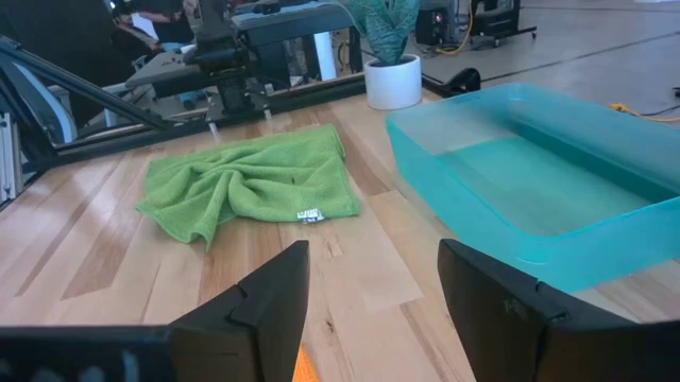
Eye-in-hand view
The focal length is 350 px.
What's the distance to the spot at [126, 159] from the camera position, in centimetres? ~61.1 centimetres
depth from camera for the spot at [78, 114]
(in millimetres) ~721 millimetres
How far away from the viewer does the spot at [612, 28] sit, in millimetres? ~4228 millimetres
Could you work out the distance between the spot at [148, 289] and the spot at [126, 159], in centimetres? ~38.8 centimetres
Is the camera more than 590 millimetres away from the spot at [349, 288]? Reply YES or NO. NO
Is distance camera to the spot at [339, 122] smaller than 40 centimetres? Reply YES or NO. NO
